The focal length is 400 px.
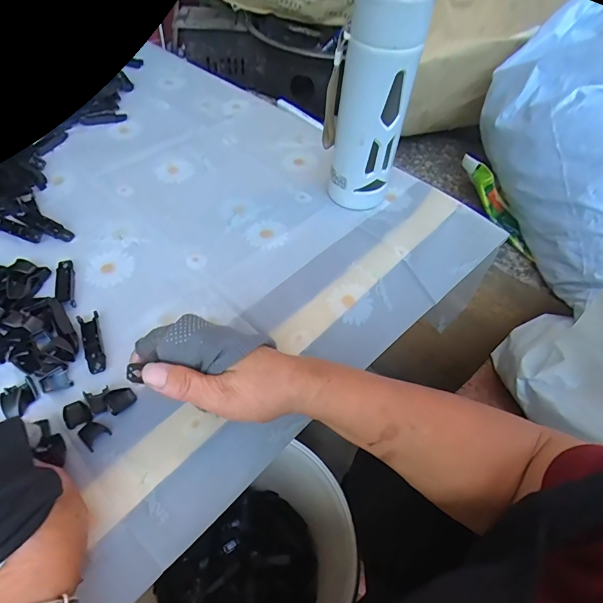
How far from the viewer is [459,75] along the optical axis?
681 millimetres

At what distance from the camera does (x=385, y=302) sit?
42.3 centimetres

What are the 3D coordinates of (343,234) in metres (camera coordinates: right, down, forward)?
(0.048, -0.076, 0.468)

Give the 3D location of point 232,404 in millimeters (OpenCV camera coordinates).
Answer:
(-45, 68, 255)

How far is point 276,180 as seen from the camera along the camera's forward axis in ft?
1.739

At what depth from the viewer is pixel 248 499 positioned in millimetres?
690

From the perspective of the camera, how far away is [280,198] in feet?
1.658

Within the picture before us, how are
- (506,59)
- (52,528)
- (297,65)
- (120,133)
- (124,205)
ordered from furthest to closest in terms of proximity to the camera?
(297,65), (506,59), (120,133), (124,205), (52,528)

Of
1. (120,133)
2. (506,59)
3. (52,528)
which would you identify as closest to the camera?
(52,528)

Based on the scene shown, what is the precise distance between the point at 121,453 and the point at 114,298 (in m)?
0.161

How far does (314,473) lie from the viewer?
52.1 centimetres

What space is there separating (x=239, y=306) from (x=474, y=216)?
12.44 inches

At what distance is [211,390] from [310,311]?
0.554ft

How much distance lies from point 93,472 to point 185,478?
0.227ft

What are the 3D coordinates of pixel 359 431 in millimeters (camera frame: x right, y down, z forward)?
(43, 97, 290)

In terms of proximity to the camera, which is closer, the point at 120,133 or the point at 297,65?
the point at 120,133

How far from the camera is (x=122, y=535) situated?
0.892 feet

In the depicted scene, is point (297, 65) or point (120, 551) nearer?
point (120, 551)

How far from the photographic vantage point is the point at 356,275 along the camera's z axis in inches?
16.75

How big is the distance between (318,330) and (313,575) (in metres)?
0.476

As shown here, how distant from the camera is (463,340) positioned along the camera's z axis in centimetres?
70.4

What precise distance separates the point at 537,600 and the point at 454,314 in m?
0.488

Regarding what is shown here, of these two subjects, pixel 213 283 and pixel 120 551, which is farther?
pixel 213 283
